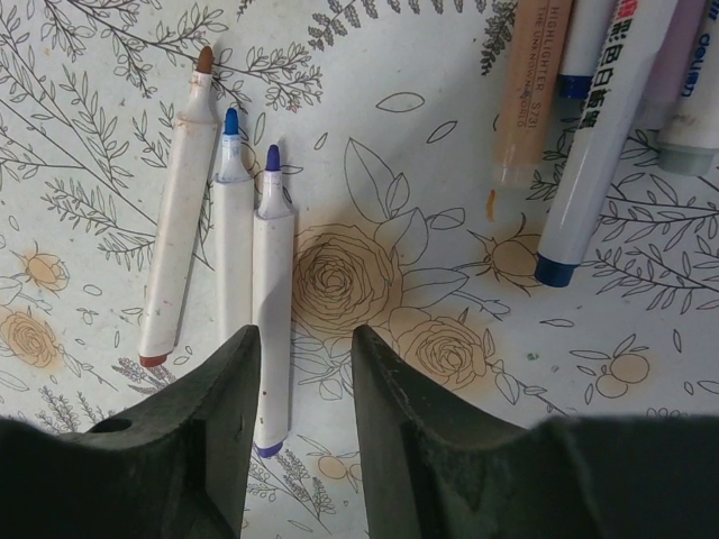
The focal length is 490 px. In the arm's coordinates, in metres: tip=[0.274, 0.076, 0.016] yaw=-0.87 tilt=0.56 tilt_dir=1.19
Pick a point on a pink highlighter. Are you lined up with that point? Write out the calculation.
Pink highlighter: at (664, 84)
Spot straight below the gripper: (317, 313)
Gap right in the picture ≈ 0.081 m
Gap up in the picture ≈ 0.071 m
Picture right, in the arm's axes = (cos(yaw), sin(yaw)) = (cos(-0.87), sin(-0.87)) = (0.645, -0.764)
Picture up, in the arm's axes = (-sin(yaw), cos(yaw)) = (0.764, 0.645)
Move = gap right × picture right + gap up × picture up = 0.081 × (0.645, -0.764) + 0.071 × (0.764, 0.645) = (0.106, -0.016) m
Target = tip + move = (0.274, 0.076) + (0.106, -0.016) = (0.380, 0.060) m
Length of the move = √(0.106² + (-0.016)²) = 0.107 m
Lined up (within 0.02 m)? 0.107 ≥ 0.02, so no
